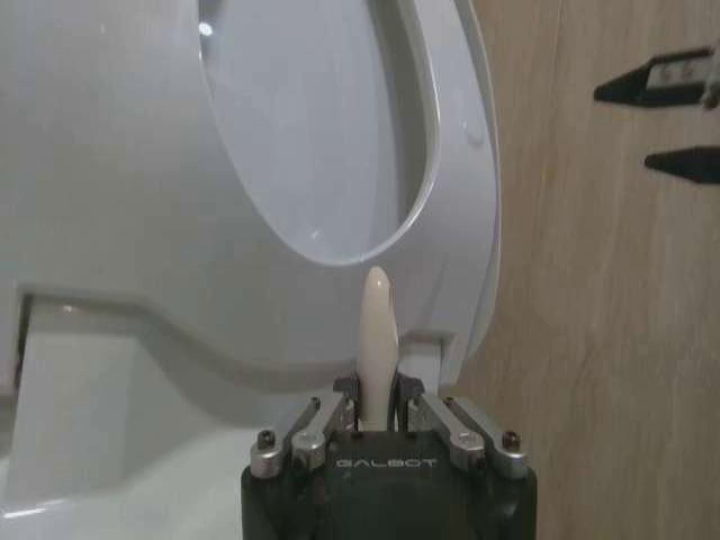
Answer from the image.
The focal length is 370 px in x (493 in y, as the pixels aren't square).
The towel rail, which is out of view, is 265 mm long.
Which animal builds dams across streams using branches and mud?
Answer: The beaver
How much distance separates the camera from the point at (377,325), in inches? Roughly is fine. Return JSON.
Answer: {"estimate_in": 7}
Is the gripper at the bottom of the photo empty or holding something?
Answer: It is holding a smooth, pale, rounded object between its fingers.
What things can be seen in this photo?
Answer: A white toilet with its seat, a dark gripper with a pale object in its fingers, the dark tips of another gripper, and a brown floor.
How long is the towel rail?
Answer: 265 mm
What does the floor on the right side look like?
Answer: Light brown with a wood-like grain
